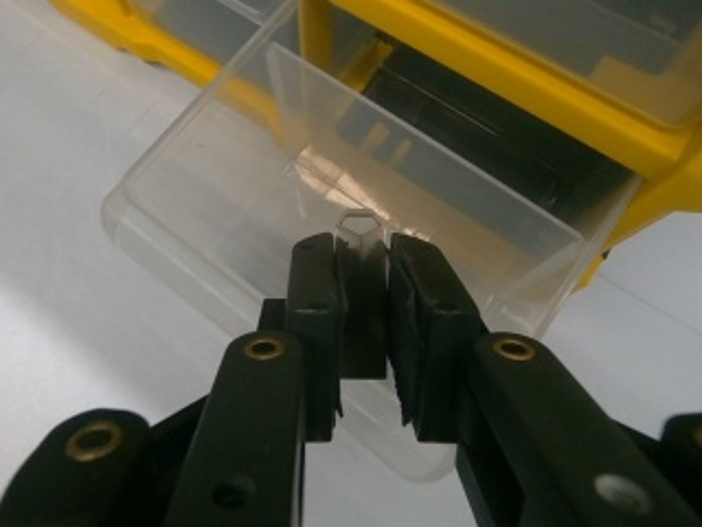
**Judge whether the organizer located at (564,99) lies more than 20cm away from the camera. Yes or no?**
No

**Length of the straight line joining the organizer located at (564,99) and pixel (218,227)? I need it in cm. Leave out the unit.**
16.7

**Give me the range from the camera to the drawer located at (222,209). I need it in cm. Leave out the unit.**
24.0

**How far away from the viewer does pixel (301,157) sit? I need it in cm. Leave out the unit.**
23.2

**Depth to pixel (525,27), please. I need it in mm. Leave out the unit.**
123

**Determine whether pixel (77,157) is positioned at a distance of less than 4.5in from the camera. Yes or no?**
No

